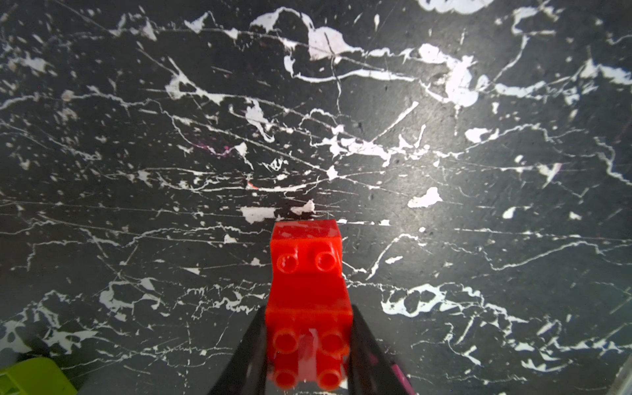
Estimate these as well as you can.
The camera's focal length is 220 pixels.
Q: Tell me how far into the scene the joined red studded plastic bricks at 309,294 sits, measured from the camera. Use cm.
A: 8.0 centimeters
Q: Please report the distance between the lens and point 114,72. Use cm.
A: 10.9 centimeters
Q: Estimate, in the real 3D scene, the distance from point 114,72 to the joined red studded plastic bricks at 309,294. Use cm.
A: 13.5 centimeters
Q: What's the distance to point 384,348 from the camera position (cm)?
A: 16.2 centimeters
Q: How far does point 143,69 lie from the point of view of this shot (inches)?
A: 4.3 inches
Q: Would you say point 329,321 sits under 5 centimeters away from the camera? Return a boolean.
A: False
